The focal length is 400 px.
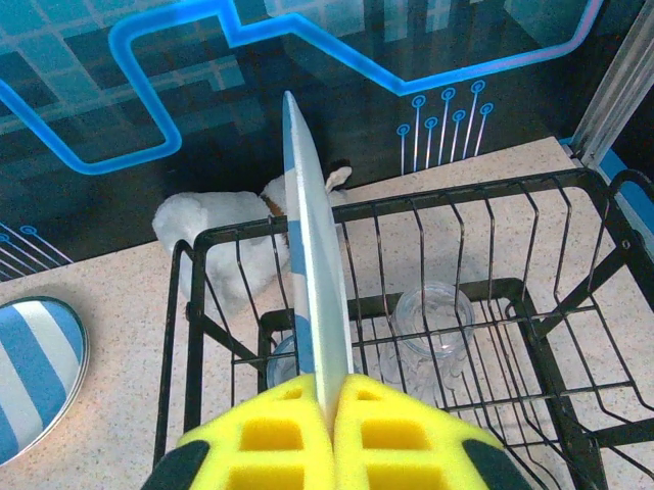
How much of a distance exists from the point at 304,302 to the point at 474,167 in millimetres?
543

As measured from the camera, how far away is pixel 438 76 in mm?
452

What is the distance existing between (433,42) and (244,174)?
0.268m

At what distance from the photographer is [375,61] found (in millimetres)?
421

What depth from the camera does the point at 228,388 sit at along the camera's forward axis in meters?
0.462

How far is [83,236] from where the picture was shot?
0.543 metres

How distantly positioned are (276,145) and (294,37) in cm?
13.5

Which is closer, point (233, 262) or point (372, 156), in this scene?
point (233, 262)

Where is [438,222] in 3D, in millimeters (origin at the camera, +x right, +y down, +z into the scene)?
(147, -36, 535)

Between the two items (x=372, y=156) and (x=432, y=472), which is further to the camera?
(x=372, y=156)

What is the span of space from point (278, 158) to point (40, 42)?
256 millimetres

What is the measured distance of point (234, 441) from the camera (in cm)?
6.4

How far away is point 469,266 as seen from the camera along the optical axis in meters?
0.497

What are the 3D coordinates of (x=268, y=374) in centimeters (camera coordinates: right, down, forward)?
(-4.5, 9.3, 29.7)

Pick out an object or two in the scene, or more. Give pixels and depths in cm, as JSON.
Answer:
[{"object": "upright plate", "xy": [312, 265], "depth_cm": 8.6}]

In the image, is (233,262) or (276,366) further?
(233,262)

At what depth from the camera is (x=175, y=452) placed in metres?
0.060

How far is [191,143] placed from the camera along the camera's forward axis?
45.8 centimetres
